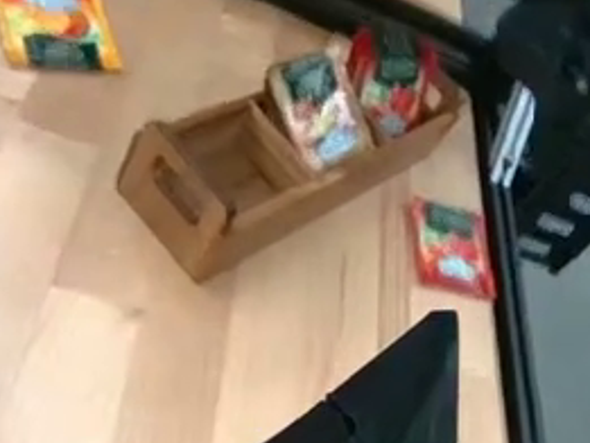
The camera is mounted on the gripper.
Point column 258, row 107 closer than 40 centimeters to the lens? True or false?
false
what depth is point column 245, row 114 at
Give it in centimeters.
47.4
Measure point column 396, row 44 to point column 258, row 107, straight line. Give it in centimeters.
12.1
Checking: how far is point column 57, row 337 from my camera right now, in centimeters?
39.4
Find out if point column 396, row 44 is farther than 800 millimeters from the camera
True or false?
false
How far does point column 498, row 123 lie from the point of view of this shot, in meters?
0.647
